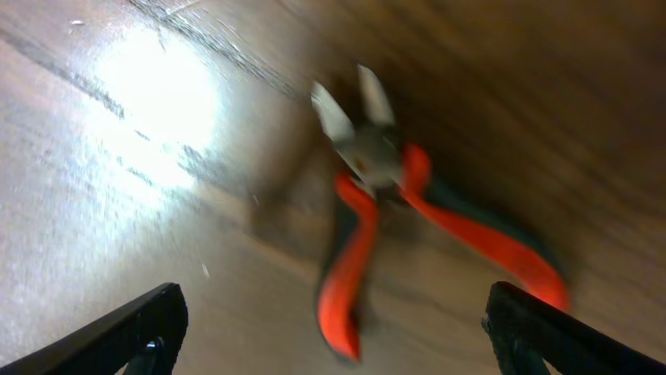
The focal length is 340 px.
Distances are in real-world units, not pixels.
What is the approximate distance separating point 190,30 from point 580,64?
0.093 m

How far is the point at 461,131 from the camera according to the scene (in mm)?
89

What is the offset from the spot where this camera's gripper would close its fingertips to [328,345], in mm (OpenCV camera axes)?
(0, 33, 48)

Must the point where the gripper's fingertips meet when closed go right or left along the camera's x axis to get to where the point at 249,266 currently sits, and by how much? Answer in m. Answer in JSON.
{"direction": "left", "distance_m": 0.029}

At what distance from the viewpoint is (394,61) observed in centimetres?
8.2

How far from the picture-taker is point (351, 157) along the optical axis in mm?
89

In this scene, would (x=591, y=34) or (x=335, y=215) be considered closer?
(x=591, y=34)

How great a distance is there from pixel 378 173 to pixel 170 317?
6.6 cm

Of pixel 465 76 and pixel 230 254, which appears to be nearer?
pixel 465 76

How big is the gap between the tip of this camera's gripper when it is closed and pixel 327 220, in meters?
0.028

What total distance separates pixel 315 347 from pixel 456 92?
0.382ft

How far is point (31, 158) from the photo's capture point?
0.352ft

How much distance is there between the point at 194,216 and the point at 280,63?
0.196 ft

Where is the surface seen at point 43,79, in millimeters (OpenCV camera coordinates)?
(-80, -30, 93)

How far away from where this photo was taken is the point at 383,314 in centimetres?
12.9

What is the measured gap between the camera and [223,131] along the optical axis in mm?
96

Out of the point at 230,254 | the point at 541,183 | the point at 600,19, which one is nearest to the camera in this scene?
the point at 600,19

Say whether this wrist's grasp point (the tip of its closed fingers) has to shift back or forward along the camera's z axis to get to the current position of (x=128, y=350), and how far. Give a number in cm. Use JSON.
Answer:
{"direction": "back", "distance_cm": 2.4}

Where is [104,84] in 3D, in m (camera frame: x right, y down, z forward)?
(-0.062, -0.028, 0.092)

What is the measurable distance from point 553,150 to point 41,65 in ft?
0.459

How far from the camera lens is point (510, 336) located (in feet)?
0.275

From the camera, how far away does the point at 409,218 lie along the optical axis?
0.105 m

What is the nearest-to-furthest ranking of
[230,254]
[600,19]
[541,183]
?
[600,19]
[541,183]
[230,254]

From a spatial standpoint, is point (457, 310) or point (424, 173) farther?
point (457, 310)

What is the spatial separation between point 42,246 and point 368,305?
127mm

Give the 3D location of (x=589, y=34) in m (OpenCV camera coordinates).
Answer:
(0.058, -0.034, 0.075)

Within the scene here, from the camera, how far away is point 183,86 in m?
0.090
